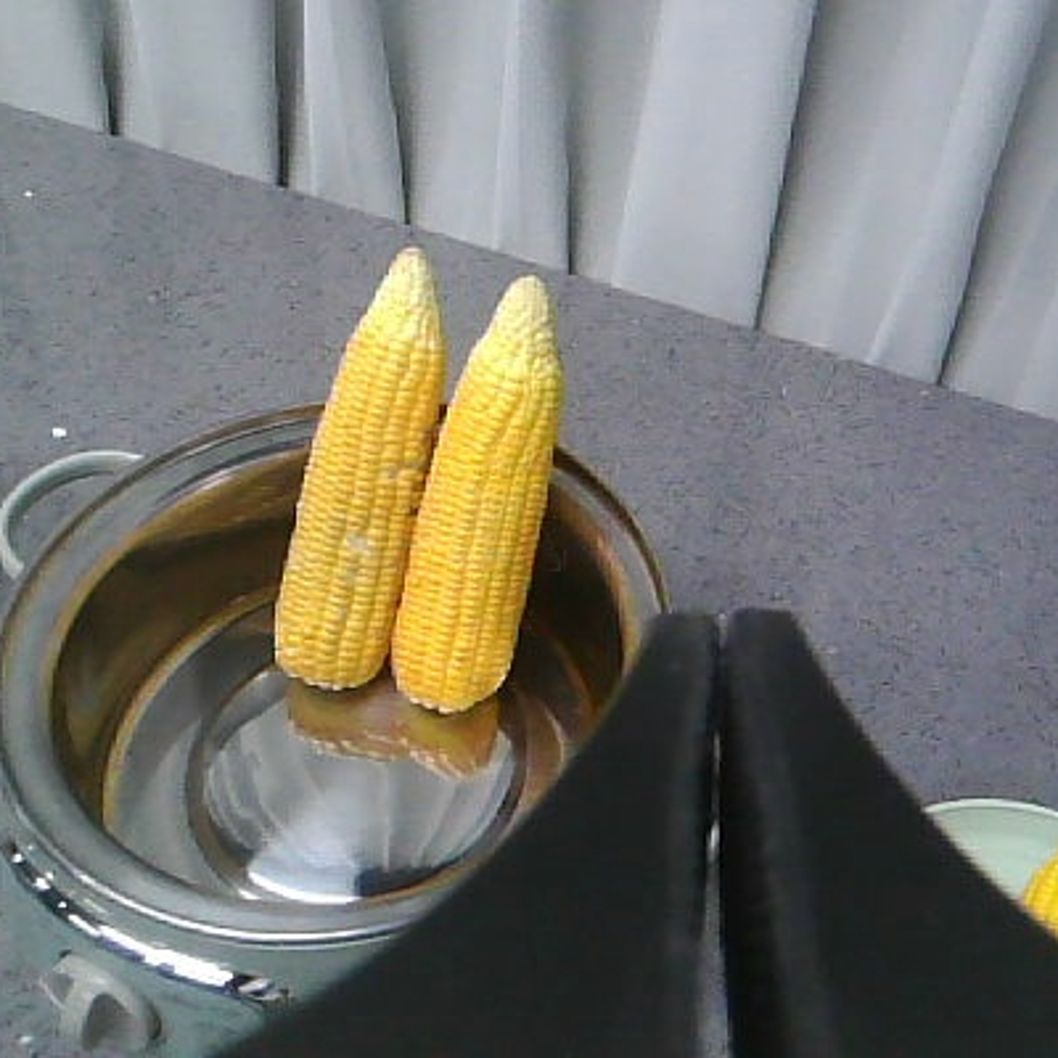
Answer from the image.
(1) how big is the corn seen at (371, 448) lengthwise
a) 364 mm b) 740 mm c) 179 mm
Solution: c
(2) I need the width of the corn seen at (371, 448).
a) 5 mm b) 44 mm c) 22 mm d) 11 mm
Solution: b
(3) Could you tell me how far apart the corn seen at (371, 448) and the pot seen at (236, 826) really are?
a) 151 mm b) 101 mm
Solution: a
